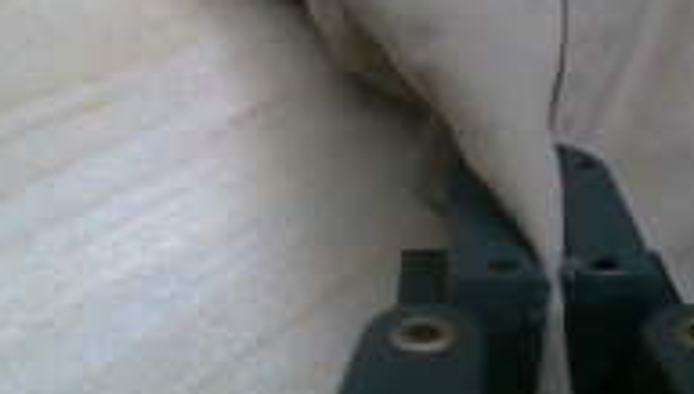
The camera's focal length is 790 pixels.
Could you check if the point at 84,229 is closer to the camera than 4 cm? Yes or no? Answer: no
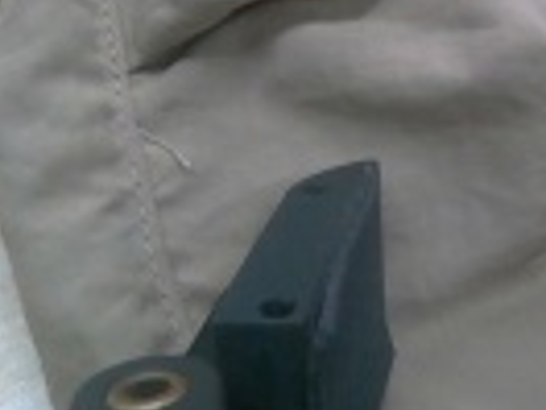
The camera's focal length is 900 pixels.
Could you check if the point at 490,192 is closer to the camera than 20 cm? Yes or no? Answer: yes
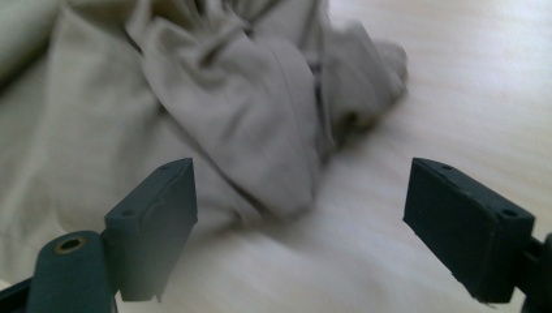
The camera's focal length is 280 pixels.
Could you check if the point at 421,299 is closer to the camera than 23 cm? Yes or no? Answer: yes
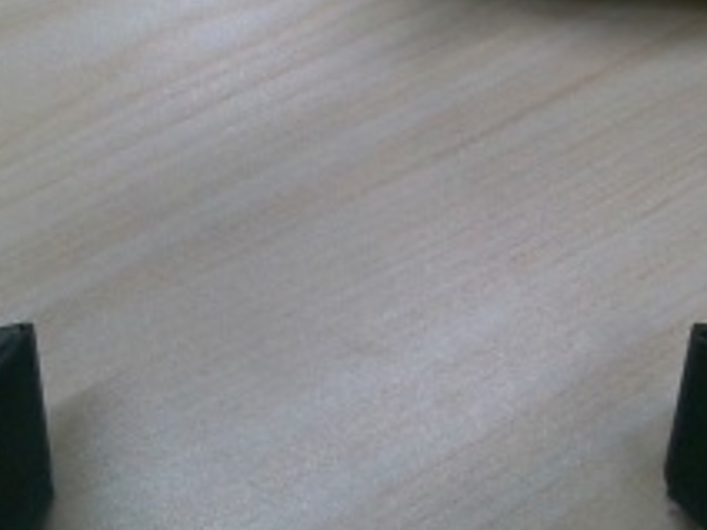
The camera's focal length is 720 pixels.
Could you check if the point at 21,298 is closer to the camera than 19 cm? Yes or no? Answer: yes
